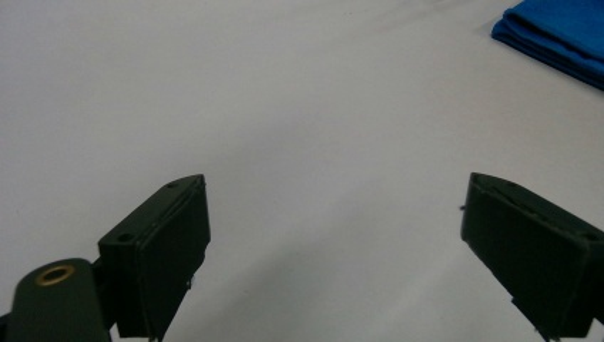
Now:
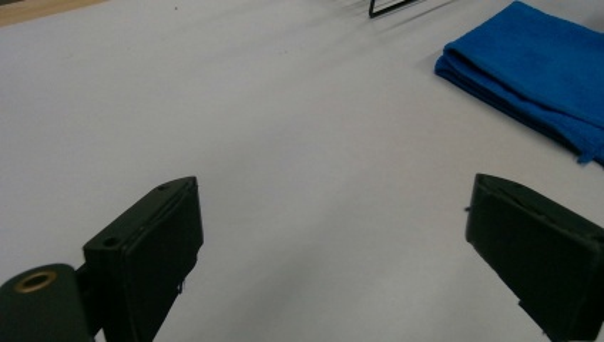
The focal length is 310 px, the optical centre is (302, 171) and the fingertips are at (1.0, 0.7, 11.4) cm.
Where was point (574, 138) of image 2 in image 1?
out of view
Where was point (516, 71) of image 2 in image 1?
[576, 34]
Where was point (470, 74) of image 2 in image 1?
[531, 37]
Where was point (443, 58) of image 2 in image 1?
[502, 22]
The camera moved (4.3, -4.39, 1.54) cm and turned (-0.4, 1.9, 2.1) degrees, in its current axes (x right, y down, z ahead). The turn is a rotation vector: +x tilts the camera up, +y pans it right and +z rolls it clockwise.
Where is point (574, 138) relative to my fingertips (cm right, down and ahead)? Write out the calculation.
Match in image 1: out of view, so can't triangulate
Depth by eye ≈ 21.0 cm
Right of the camera ≈ 18.7 cm
Down from the camera ≈ -2.2 cm
Offset = (right, down, depth) − fingertips = (18.7, -2.2, 21.0) − (1.0, 0.7, 11.4) = (17.7, -2.9, 9.6) cm
Between the fingers? no
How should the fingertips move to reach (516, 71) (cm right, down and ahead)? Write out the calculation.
Match in image 1: (576, 34)
Lens distortion: small
Without the rotation = (576, 34) rotated by (0.4, -1.9, -2.1) degrees = (554, 26)
Shift in y = 26 − 71 = -45 px
Pixels from centre = 26 − 171 = -145 px
Depth = (focal length × move down − pixels from centre × move ahead) ÷ shift = (310 × (-4.39) − (-145) × 1.54) ÷ (-45) = (-1360.9 − (-223.3)) ÷ (-45) = -1137.6 ÷ (-45) = 25.3 cm
Right of the camera ≈ 17.7 cm
Down from the camera ≈ -8.2 cm
Offset = (right, down, depth) − fingertips = (17.7, -8.2, 25.3) − (1.0, 0.7, 11.4) = (16.7, -8.9, 13.9) cm
Between the fingers? no
